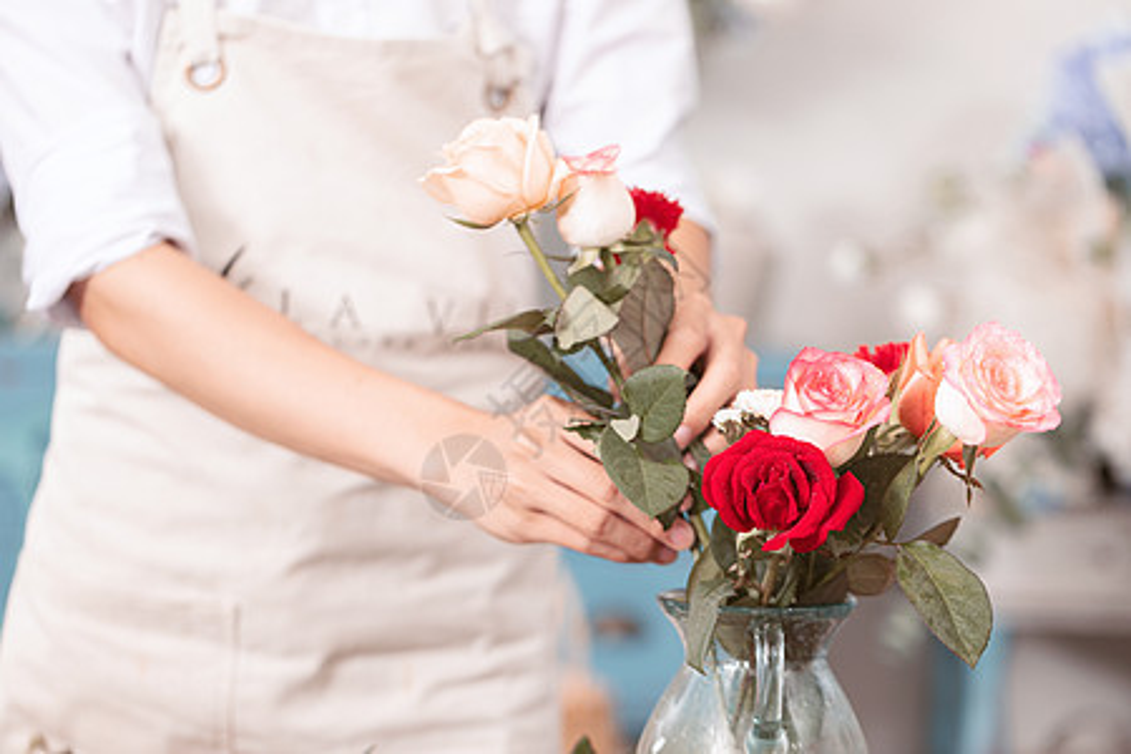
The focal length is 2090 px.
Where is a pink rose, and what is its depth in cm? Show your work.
Position in the image: (498, 172)
Endpoints: (423, 184), (561, 162)
Span in pixels = √((561 − 423)² + (184 − 162)²) = 140 px
Real span ≈ 6.5 cm
Distance = focal length × real span / span in pixels = 2090 × 6.5 / 140 = 97.0 cm
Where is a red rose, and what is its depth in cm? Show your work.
Position in the image: (780, 491)
Endpoints: (704, 468), (855, 511)
Span in pixels = √((855 − 704)² + (511 − 468)²) = 157 px
Real span ≈ 7.0 cm
Distance = focal length × real span / span in pixels = 2090 × 7.0 / 157 = 93.2 cm
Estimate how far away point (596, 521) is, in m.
1.121
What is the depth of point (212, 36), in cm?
144.1
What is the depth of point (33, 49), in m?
1.320
